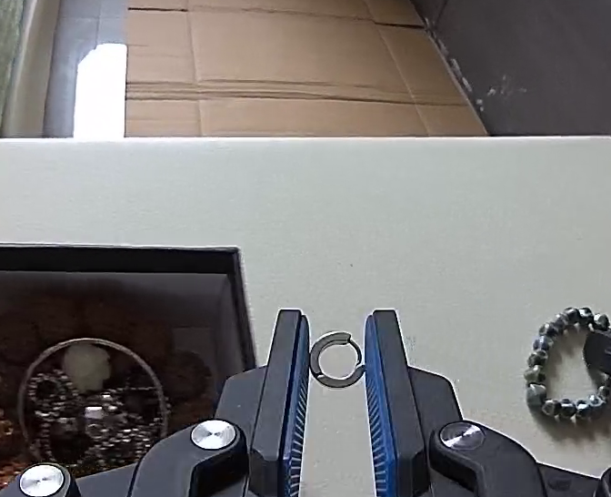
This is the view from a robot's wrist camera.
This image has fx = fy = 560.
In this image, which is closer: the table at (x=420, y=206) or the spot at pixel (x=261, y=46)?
The table at (x=420, y=206).

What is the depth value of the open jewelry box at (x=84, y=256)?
16.9 cm.

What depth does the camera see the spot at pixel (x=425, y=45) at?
116.7 cm.

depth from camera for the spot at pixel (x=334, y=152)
29.8 cm.

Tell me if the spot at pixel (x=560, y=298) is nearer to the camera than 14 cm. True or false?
False.

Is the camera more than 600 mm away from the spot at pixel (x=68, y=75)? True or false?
True.

